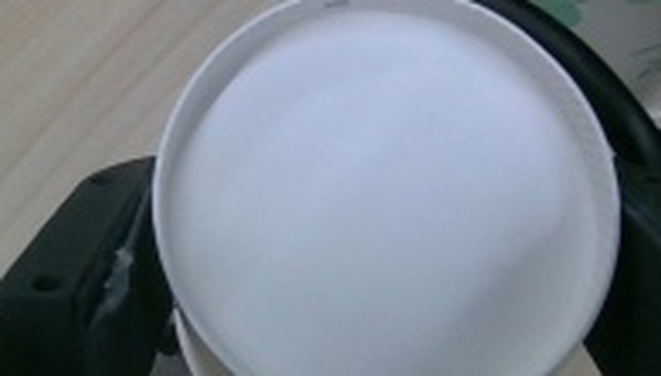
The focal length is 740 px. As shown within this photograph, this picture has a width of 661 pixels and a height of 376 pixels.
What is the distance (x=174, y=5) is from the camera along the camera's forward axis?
245mm

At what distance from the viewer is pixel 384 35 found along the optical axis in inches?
3.31

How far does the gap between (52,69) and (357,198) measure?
0.19 metres

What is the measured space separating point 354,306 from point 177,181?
0.02 meters

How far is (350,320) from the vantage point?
3.06 inches

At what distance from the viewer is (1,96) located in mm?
234

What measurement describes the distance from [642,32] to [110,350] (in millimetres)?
119

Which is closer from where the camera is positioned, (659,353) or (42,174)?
(659,353)

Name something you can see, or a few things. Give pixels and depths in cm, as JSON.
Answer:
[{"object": "top cup", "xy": [388, 198], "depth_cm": 8.0}]

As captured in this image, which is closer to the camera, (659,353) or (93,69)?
(659,353)

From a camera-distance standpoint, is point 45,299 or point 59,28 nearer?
point 45,299

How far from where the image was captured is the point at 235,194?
0.264 ft

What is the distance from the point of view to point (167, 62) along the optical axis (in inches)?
9.45

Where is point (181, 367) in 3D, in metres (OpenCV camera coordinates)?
(-0.042, 0.050, 0.206)

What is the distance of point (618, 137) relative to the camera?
0.09m

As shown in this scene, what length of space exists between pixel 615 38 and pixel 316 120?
9.3 cm

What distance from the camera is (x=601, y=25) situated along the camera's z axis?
149mm

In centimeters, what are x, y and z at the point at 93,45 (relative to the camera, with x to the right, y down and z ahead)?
(-7.9, -4.8, 24.0)
